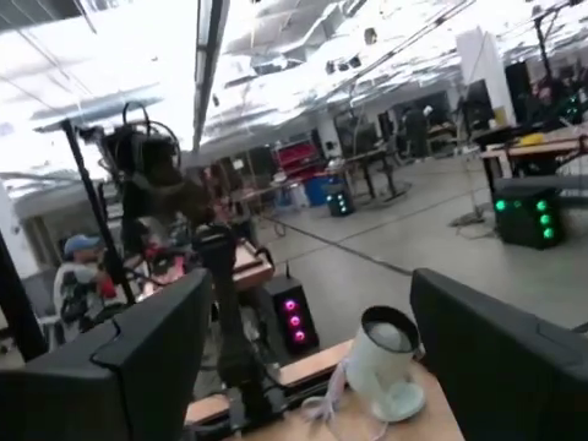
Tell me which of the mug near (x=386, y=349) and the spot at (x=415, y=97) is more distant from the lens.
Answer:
It would be the spot at (x=415, y=97).
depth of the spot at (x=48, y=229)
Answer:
Depth: 4.70m.
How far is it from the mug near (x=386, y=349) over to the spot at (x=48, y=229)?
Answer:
Just about 5.11m.
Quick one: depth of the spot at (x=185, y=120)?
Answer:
Its depth is about 5.12m.
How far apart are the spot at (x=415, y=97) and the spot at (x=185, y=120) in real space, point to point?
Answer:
About 3.18m.
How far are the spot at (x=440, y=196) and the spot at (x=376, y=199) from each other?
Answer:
Around 0.90m, point to point.
